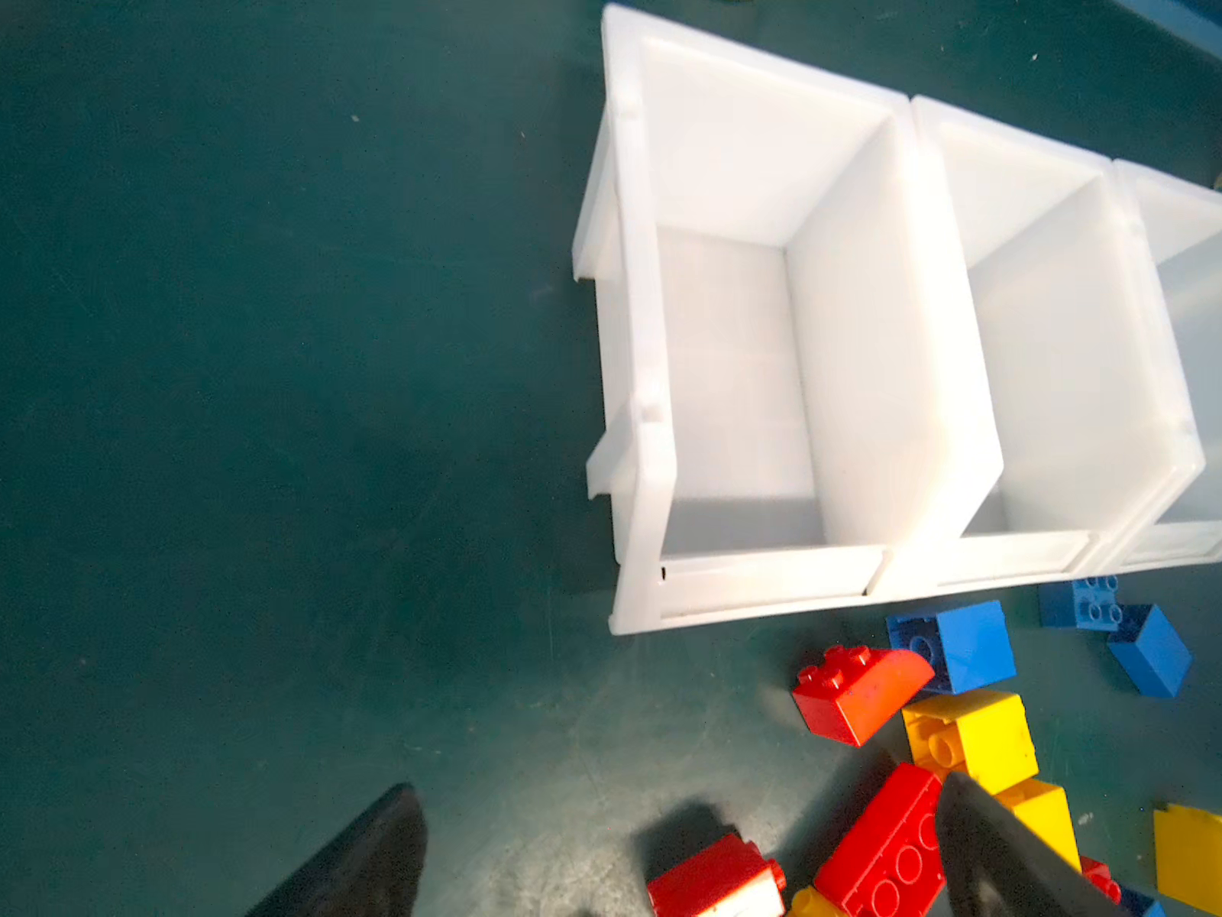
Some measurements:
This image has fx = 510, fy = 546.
Scanning the image column by column from right to left, which do you reach first, the blue brick at (1150,651) or the small red studded plastic brick at (849,695)?
(A) the small red studded plastic brick
(B) the blue brick
=> (B) the blue brick
If the image were spun a whole turn in its own plane, would the small red studded plastic brick at (849,695) lie to the right or left of the blue brick at (1150,651)?
(A) left
(B) right
=> (A) left
